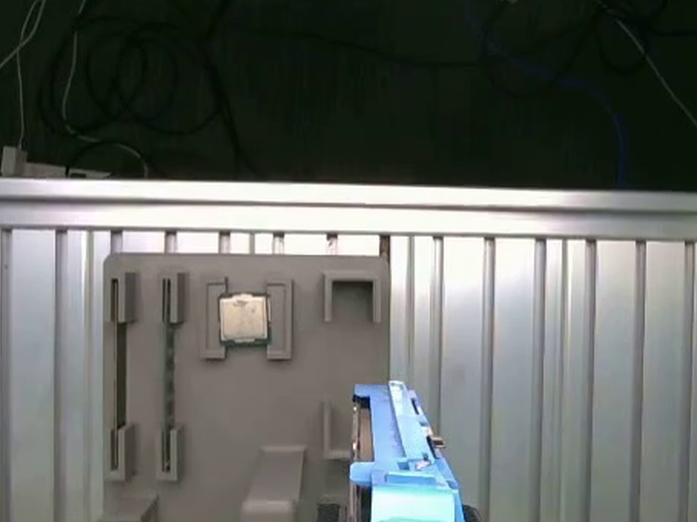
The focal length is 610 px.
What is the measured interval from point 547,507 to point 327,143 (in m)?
0.98

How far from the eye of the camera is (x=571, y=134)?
4.350ft

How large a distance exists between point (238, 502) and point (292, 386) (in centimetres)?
9.5

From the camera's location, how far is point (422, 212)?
46.4 centimetres

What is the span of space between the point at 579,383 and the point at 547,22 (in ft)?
3.58

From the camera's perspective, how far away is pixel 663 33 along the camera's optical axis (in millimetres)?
1334

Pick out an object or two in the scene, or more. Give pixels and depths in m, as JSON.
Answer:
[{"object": "square chip", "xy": [241, 318], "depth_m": 0.434}, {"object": "ribbed table", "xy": [642, 409], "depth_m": 0.462}, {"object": "grey plate", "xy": [181, 438], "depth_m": 0.434}, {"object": "disk", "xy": [404, 456], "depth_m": 0.151}]

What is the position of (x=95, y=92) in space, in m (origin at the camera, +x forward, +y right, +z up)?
(1.306, -0.531, 0.353)

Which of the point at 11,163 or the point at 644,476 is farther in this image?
the point at 11,163

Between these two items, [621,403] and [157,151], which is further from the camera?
[157,151]

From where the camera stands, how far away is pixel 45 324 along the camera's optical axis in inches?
17.76

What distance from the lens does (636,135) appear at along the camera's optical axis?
1330 mm

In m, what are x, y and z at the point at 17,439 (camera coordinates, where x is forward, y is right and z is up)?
(0.448, -0.246, -0.133)

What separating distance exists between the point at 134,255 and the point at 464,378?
262mm

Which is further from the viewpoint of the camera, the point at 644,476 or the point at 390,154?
the point at 390,154

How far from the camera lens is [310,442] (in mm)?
444

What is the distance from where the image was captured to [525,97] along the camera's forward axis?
132.5 centimetres

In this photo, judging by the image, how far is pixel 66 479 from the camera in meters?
0.45
